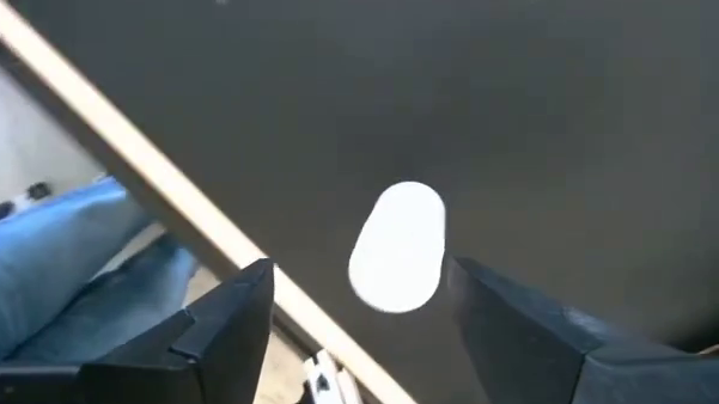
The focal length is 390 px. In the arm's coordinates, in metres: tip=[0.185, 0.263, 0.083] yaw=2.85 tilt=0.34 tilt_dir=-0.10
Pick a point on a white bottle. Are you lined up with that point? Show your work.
White bottle: pixel (398, 249)
Going straight down, the gripper lands at: (396, 224)
Error right in the picture ~ 0.003 m
Error up in the picture ~ -0.004 m
Picture right, in the arm's axes = (cos(yaw), sin(yaw)) = (cos(2.85), sin(2.85)) = (-0.958, 0.287)
Picture up, in the arm's axes = (-sin(yaw), cos(yaw)) = (-0.287, -0.958)
Move = error right * picture right + error up * picture up = 0.003 * (-0.958, 0.287) + (-0.004) * (-0.287, -0.958) = (-0.002, 0.005) m
Target = tip + move = (0.185, 0.263) + (-0.002, 0.005) = (0.183, 0.268) m
Distance to move = sqrt((-0.002)**2 + 0.005**2) = 0.005 m
Lined up (within 0.02 m)? 0.005 < 0.02, so yes
